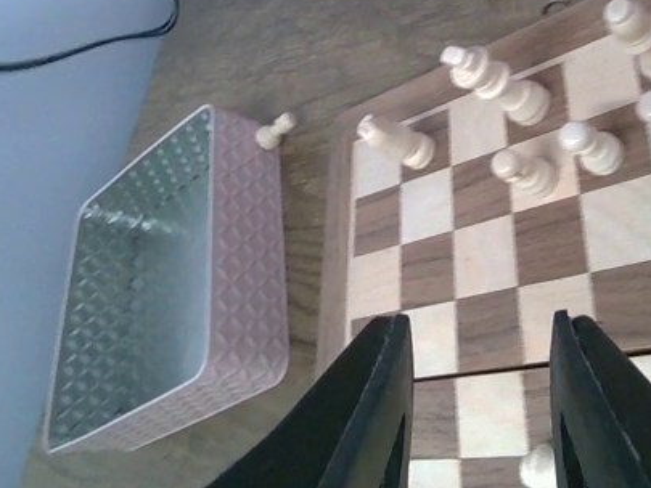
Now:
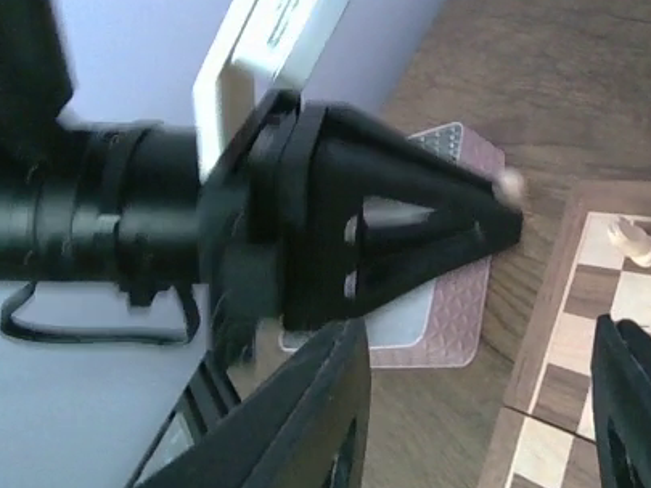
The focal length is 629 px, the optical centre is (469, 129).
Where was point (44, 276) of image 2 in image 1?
moved
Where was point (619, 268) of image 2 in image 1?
[398, 183]
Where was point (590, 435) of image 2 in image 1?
[414, 374]
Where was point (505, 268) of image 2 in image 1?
[294, 250]
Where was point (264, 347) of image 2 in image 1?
[42, 480]
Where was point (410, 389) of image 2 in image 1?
[222, 436]
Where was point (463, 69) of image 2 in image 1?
[205, 71]
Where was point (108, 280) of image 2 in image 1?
moved
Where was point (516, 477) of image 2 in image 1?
hidden
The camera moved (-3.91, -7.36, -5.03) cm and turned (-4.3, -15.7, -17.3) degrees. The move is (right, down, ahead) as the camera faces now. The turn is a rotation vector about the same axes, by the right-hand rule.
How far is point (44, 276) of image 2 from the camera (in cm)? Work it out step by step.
Same point in image 1: it moved, so can't triangulate
Depth ≈ 19.7 cm
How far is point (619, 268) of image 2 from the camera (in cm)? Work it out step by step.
Same point in image 1: (398, 183)
Lens distortion: small
Without the rotation = (398, 183) rotated by (4.3, 15.7, 17.3) degrees = (563, 139)
Shift in y = 139 - 268 = -129 px
Pixels from centre = 139 - 129 = 10 px
Depth = (focal length · move down - pixels from centre · move ahead) / shift = (629 · (-7.36) - 10 · (-5.03)) / (-129) = (-4629.44 - (-50.3)) / (-129) = -4579.14 / (-129) = 35.5 cm
